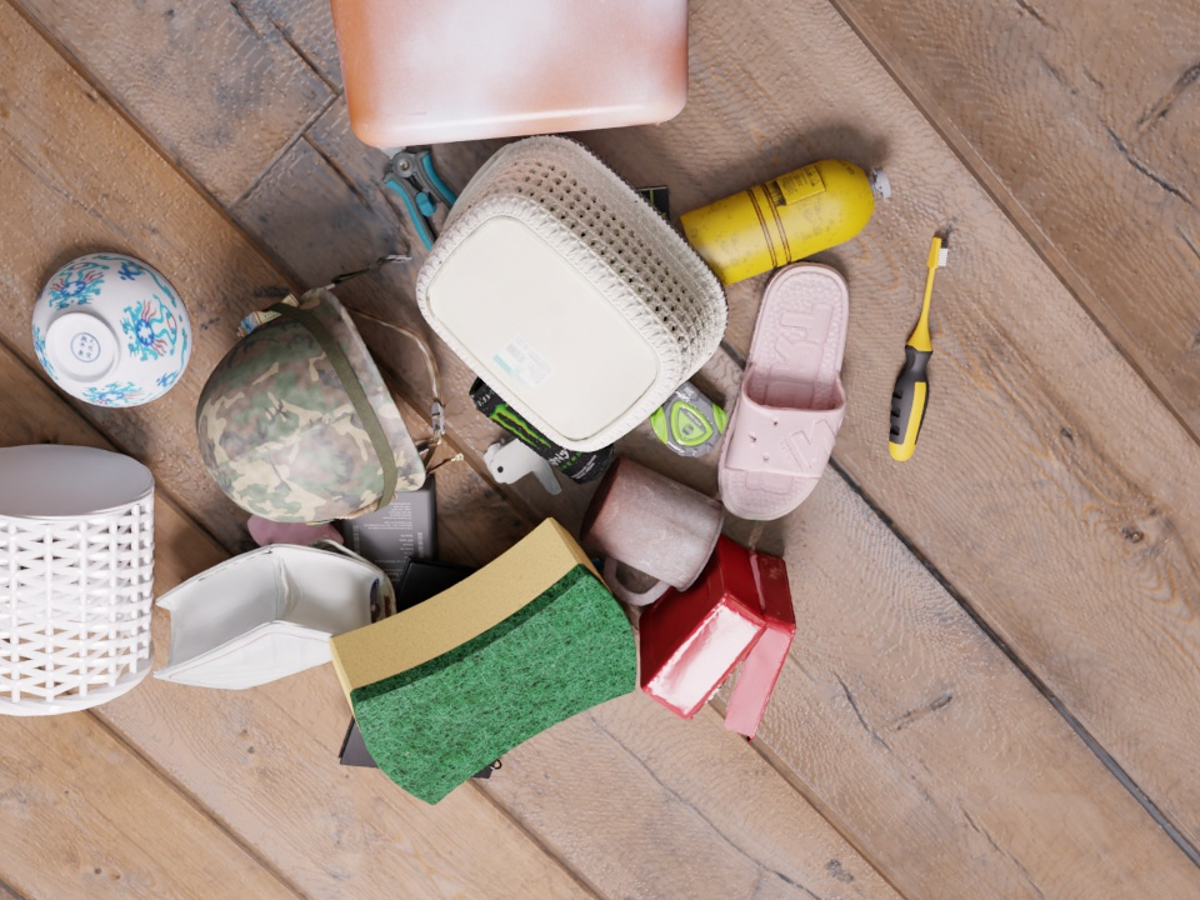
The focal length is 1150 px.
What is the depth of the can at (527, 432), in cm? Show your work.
Edge pixels: (470, 390), (611, 463)
Actual span across the view ≈ 14.2 cm
Span in pixels = √((611 - 470)² + (463 - 390)²) = 159 px
Distance = focal length · actual span / span in pixels = 1150 · 14.2 / 159 = 102.7 cm
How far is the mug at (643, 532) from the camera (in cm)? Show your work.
Edge pixels: (679, 482), (620, 600)
Actual span across the view ≈ 11.9 cm
Span in pixels = √((679 - 620)² + (600 - 482)²) = 132 px
Distance = focal length · actual span / span in pixels = 1150 · 11.9 / 132 = 103.7 cm
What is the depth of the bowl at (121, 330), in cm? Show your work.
Edge pixels: (31, 329), (192, 329)
Actual span across the view ≈ 14.3 cm
Span in pixels = 192 - 31 = 161 px
Distance = focal length · actual span / span in pixels = 1150 · 14.3 / 161 = 102.1 cm
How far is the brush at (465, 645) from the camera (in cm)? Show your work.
Edge pixels: (362, 740), (616, 598)
Actual span across the view ≈ 26.0 cm
Span in pixels = √((616 - 362)² + (740 - 598)²) = 291 px
Distance = focal length · actual span / span in pixels = 1150 · 26.0 / 291 = 102.7 cm
